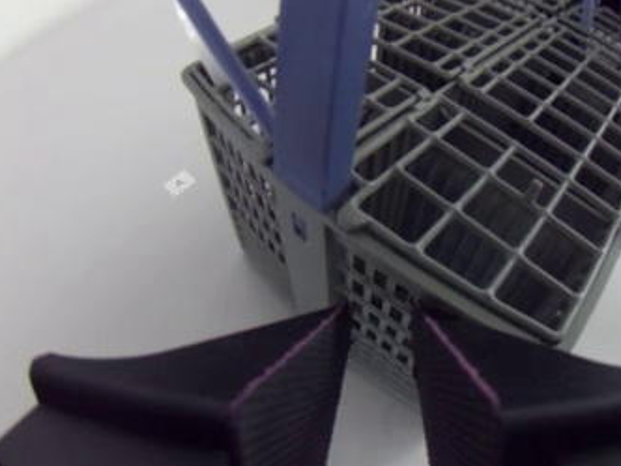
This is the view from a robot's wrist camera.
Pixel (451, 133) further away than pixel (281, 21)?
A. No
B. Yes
B
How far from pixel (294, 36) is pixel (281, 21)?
0.005 meters
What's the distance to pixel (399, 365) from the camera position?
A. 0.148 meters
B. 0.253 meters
A
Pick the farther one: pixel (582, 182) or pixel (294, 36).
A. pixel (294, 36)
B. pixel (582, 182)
B
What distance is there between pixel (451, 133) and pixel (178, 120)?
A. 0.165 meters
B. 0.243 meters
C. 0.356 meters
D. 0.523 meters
B
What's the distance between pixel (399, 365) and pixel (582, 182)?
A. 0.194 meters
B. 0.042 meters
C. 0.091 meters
C
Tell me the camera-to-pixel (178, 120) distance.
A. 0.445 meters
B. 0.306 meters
B
